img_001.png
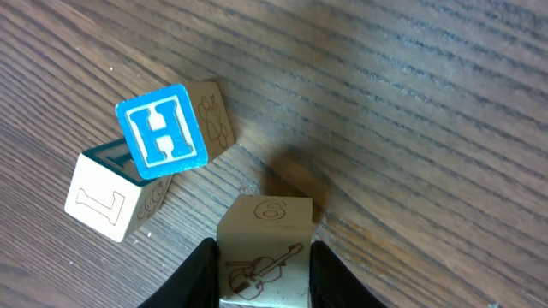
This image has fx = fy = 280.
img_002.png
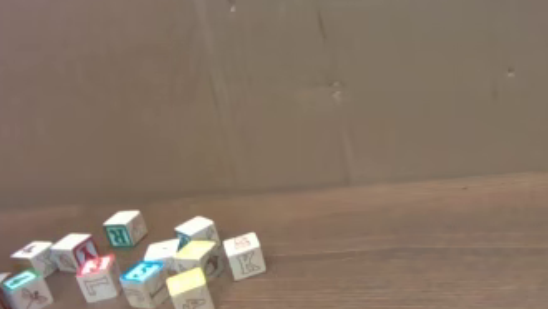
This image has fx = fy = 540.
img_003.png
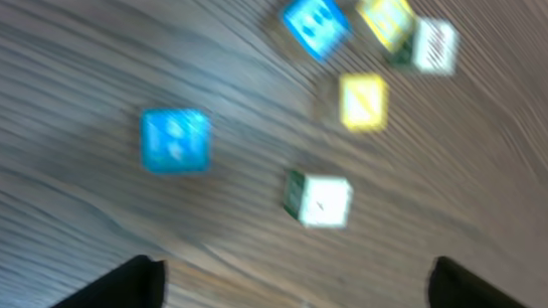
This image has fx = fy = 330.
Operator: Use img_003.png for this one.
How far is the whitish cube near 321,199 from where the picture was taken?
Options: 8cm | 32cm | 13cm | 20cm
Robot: 20cm
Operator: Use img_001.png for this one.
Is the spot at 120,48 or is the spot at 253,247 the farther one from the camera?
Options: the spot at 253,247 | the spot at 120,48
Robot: the spot at 120,48
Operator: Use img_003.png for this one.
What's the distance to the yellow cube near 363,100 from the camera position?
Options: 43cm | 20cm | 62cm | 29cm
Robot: 20cm
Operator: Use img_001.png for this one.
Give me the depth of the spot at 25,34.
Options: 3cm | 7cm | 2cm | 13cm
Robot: 13cm
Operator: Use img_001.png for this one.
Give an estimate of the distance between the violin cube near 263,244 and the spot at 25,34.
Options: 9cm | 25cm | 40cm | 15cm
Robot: 15cm
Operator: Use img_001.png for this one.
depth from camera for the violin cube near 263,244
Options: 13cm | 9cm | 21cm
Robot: 9cm
